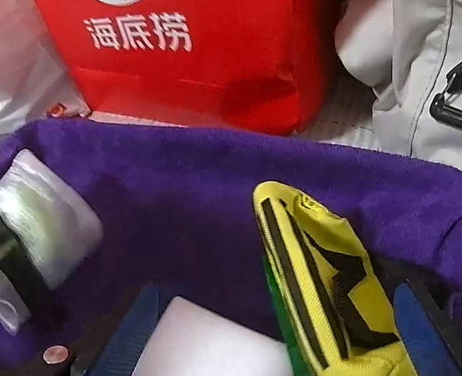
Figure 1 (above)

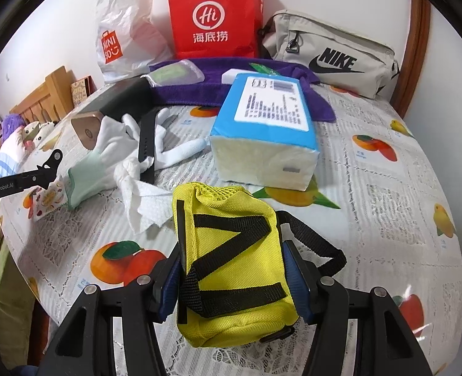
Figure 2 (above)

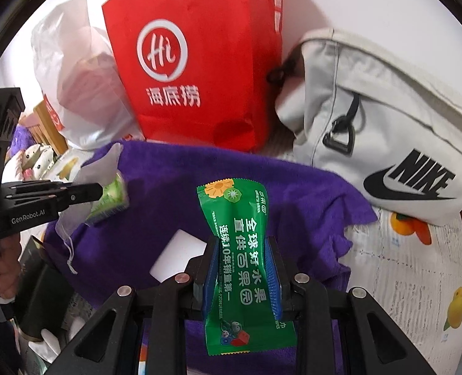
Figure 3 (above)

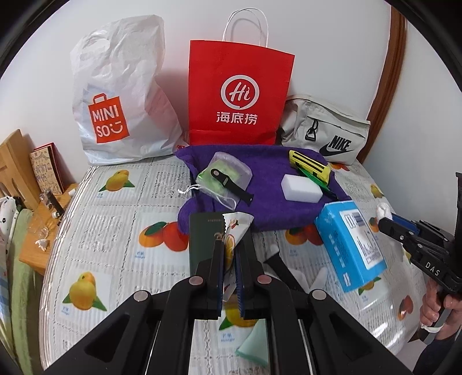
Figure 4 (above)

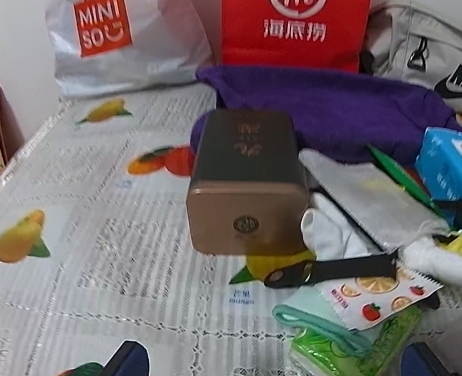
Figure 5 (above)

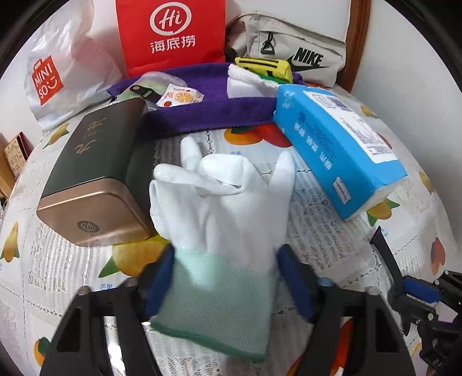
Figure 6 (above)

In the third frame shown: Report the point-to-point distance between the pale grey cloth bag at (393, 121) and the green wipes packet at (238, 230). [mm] They're about 171 millimeters apart.
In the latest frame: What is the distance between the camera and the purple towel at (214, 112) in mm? Around 178 millimeters.
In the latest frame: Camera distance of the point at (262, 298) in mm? Depth: 94 millimeters.
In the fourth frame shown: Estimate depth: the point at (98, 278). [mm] Depth: 195 millimeters.
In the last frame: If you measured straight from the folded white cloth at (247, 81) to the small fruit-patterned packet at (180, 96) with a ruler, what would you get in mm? It comes to 102 millimeters.
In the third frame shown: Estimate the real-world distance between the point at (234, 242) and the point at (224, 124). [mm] roughly 156 millimeters
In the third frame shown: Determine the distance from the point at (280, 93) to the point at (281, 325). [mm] Around 239 millimeters.
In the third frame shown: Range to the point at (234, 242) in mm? The camera is 116 millimeters from the point at (234, 242).
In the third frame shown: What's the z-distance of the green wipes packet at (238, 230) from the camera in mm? Approximately 119 millimeters.
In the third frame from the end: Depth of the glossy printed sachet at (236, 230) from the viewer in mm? Roughly 123 millimeters from the viewpoint.
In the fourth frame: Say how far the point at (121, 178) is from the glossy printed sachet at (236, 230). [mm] It's about 325 millimeters.
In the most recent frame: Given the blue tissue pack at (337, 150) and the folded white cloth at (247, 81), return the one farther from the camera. The folded white cloth.
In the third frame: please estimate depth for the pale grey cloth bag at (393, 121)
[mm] Estimated at 122 millimeters.
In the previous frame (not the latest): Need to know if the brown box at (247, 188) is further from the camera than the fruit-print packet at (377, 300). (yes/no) yes
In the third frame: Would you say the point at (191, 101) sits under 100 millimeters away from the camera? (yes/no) no
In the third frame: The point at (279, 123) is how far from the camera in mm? About 291 millimeters from the camera.
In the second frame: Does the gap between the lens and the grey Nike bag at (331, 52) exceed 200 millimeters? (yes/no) yes
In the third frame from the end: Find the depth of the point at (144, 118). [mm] Roughly 280 millimeters from the viewpoint.
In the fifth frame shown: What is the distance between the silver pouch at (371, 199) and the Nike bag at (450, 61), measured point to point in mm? approx 415 millimeters
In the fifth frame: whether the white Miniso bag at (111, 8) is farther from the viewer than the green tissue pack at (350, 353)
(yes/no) yes
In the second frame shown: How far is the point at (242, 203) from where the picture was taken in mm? The camera is 120 millimeters from the point at (242, 203).
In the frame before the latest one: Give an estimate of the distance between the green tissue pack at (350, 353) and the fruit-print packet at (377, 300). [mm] Just about 35 millimeters.
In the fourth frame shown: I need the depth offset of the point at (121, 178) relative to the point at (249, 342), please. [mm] Roughly 170 millimeters farther from the camera.
